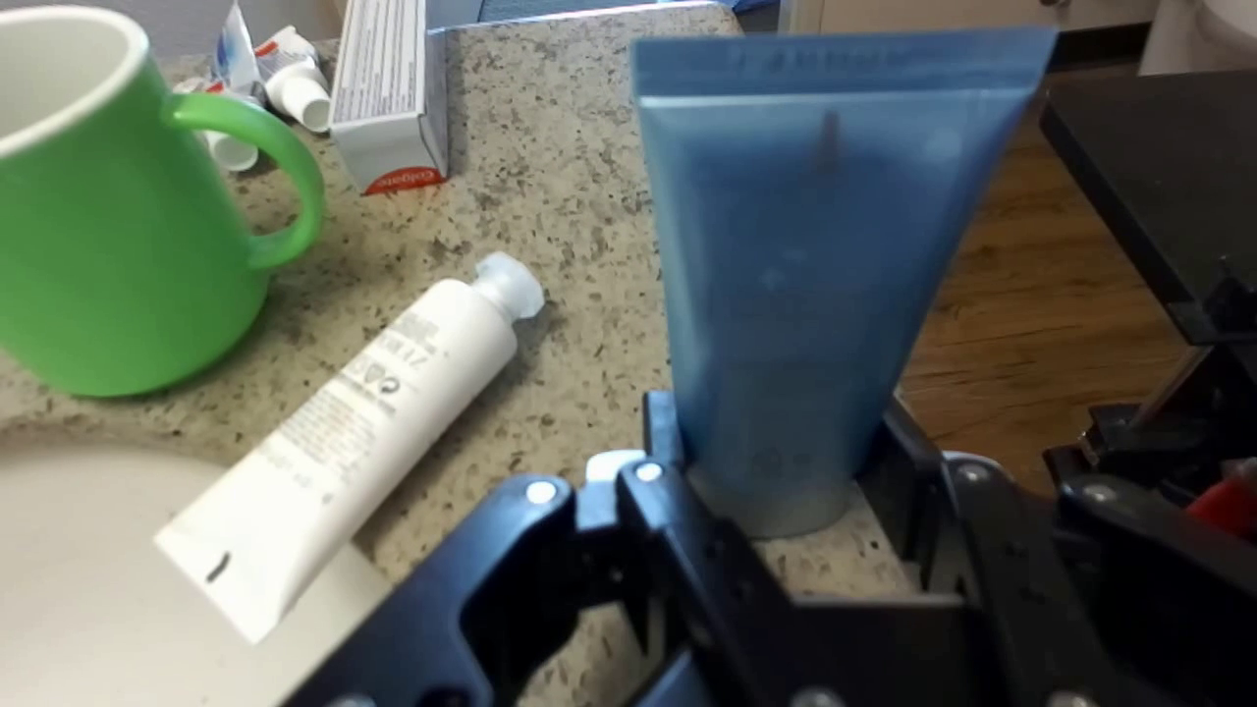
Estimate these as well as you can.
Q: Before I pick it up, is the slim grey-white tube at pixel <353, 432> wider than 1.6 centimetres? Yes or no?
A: yes
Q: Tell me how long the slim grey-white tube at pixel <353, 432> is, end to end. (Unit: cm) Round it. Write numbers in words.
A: eleven centimetres
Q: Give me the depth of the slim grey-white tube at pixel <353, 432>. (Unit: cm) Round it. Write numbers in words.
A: eighteen centimetres
